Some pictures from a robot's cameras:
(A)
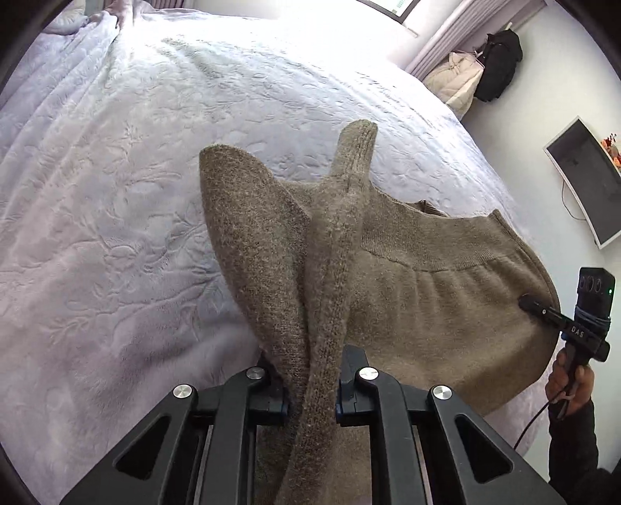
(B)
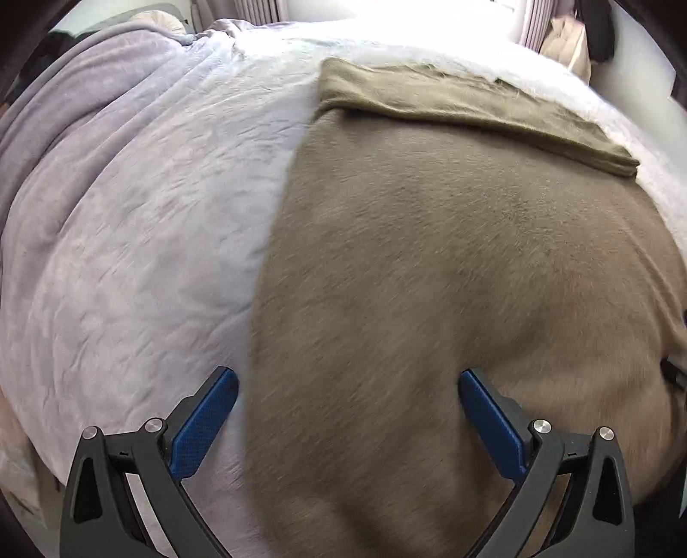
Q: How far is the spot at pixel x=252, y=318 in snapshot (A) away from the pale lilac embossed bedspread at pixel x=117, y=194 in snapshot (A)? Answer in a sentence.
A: It comes to 20.2 centimetres.
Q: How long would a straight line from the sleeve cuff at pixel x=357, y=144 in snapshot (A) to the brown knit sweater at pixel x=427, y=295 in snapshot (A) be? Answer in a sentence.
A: My estimate is 14.1 centimetres.
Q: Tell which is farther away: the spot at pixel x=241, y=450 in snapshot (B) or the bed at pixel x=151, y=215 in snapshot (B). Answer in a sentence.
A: It's the bed at pixel x=151, y=215 in snapshot (B).
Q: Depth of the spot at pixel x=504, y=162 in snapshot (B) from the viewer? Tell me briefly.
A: Depth: 14.5 centimetres.
